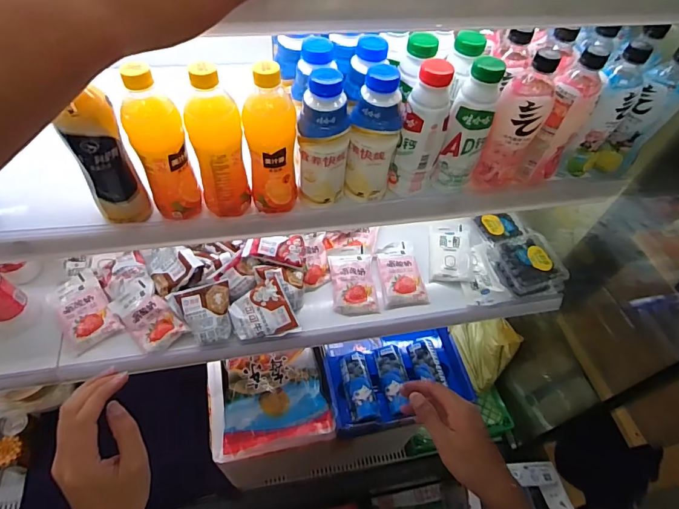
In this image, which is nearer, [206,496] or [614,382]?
[614,382]

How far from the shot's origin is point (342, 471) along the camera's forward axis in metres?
1.036

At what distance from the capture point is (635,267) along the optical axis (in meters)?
0.891

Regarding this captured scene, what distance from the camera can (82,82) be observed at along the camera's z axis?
246 millimetres

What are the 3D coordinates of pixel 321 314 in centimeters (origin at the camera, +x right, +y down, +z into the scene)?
(-3.5, 11.4, 80.7)

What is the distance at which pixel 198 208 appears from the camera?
572mm

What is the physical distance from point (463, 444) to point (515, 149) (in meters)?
0.386

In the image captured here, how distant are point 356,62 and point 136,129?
27.7 centimetres

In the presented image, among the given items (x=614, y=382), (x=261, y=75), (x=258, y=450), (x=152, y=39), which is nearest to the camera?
(x=152, y=39)

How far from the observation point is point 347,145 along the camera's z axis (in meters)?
0.532

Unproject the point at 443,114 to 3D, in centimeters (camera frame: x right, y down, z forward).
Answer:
(13.1, -17.5, 52.5)

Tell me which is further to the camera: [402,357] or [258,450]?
[402,357]

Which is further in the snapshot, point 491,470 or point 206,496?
point 206,496

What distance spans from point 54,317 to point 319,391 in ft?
1.701

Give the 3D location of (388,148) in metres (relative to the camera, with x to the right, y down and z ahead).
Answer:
(0.063, -0.137, 0.540)

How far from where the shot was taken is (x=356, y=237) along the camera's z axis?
89.6 cm

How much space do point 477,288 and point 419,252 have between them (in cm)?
13.8

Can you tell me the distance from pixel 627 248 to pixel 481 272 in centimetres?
36.4

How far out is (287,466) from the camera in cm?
103.2

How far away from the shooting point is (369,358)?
879 mm

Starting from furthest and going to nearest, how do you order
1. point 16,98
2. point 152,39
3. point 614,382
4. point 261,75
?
point 614,382
point 261,75
point 152,39
point 16,98

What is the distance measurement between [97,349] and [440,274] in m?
0.662

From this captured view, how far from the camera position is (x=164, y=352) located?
74.4 cm
